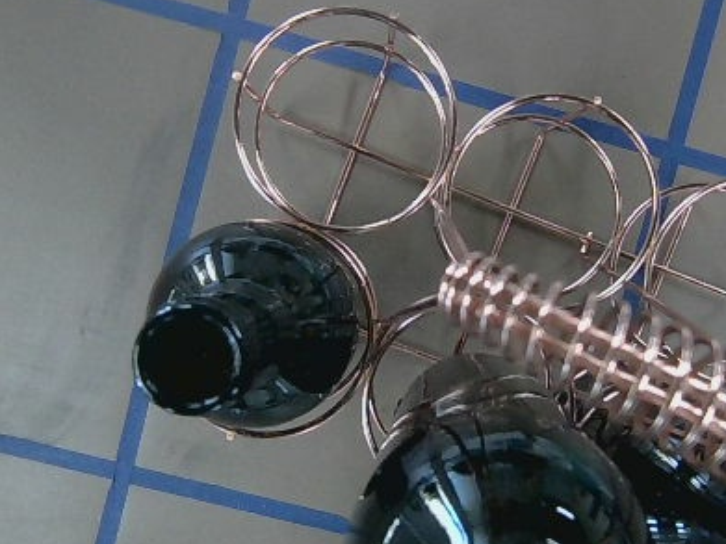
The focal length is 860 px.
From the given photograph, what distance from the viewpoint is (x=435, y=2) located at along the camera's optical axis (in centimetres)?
44.5

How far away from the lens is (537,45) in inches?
17.46

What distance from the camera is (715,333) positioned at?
1.466 ft

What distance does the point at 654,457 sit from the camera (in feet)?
0.965

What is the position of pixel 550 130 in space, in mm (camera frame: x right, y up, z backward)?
(97, 74, -443)

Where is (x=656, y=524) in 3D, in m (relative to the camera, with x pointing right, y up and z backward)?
(0.102, -0.088, -0.286)

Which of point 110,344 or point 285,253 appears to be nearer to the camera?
point 285,253

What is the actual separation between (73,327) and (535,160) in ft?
0.838

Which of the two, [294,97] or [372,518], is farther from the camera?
[294,97]

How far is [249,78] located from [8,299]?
0.168 m

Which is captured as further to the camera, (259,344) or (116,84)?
(116,84)

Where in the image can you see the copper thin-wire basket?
(686,411)

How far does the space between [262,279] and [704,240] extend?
0.275m

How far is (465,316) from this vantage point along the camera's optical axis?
0.482ft

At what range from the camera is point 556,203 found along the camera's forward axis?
44.7 centimetres

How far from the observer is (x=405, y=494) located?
19.7 centimetres

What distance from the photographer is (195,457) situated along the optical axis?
463 mm

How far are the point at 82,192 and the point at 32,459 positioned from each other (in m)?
0.143
